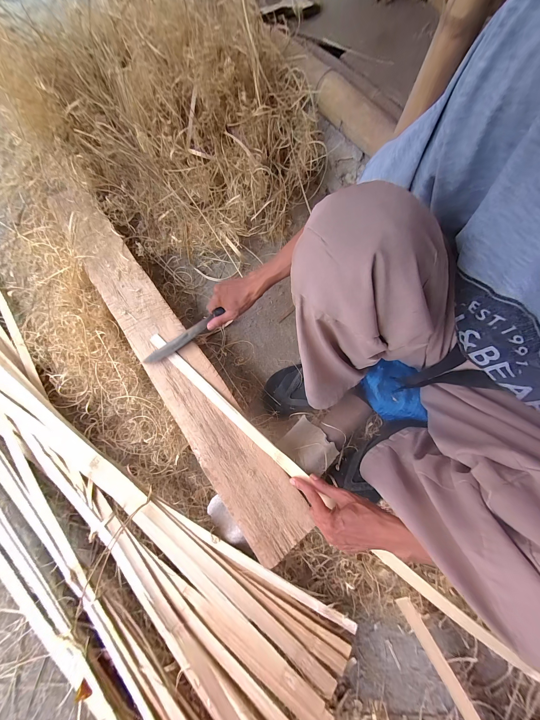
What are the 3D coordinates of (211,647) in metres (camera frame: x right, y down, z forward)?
(-0.104, 0.511, 0.428)

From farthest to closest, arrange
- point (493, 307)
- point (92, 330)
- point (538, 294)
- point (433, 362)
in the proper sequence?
point (92, 330)
point (433, 362)
point (493, 307)
point (538, 294)

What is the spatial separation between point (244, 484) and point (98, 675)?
1.549 ft

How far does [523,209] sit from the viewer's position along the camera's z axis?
183 mm

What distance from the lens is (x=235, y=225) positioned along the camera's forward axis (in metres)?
0.67

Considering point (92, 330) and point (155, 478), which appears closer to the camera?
point (155, 478)

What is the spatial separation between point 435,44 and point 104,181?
823mm

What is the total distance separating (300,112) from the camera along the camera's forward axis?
0.64 m

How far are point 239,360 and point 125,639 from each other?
0.60 metres

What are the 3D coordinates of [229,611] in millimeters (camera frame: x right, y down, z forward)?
(-73, 460, 441)

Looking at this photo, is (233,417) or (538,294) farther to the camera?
(233,417)

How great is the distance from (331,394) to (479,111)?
0.38 meters

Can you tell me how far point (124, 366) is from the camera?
601mm

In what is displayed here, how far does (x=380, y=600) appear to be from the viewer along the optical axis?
0.49 metres

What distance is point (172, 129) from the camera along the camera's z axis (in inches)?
24.08

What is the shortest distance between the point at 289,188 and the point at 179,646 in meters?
1.06

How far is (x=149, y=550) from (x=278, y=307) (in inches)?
24.84

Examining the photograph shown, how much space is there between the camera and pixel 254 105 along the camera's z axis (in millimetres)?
619

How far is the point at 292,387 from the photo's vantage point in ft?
1.91

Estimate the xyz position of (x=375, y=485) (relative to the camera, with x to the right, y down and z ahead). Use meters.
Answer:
(0.173, 0.207, 0.396)

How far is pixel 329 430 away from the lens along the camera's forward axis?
529 mm

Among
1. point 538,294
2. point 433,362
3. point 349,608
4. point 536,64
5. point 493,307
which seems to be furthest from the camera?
point 349,608

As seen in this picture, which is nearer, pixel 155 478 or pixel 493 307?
pixel 493 307
